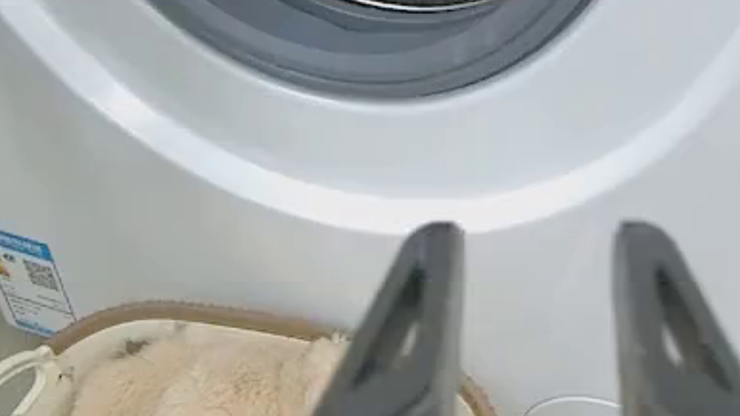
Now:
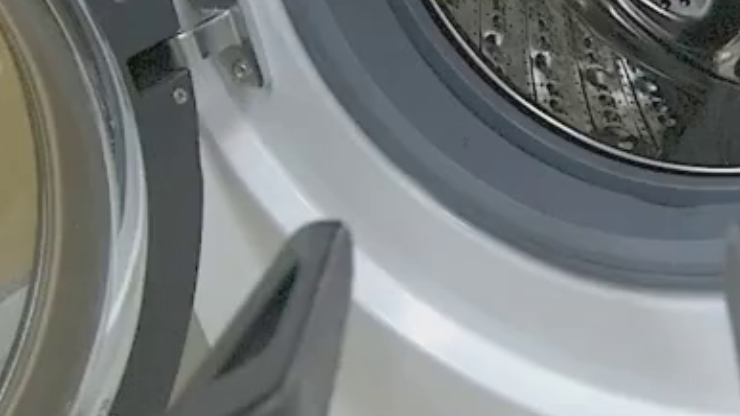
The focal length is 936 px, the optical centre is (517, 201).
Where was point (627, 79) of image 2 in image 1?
out of view
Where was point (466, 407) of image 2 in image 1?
[169, 187]
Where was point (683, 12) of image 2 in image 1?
out of view
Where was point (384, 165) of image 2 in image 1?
out of view
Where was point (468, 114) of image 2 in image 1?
out of view
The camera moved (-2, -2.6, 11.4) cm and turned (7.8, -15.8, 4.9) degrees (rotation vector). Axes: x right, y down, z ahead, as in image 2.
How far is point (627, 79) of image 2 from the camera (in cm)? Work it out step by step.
Same point in image 1: out of view, so can't triangulate
Depth by eye ~ 74.1 cm
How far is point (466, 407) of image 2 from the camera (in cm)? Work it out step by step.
Same point in image 1: (169, 187)
Lens distortion: small
Without the rotation = (169, 187) rotated by (-7.8, 15.8, -4.9) degrees = (445, 330)
Shift in y = 330 - 407 = -77 px
Pixels from centre = 330 - 201 = 129 px
Depth = (focal length * move down - pixels from centre * move ahead) / shift = (936 * (-2.6) - 129 * 11.4) / (-77) = (-2433.6 - 1470.6) / (-77) = -3904.2 / (-77) = 50.7 cm
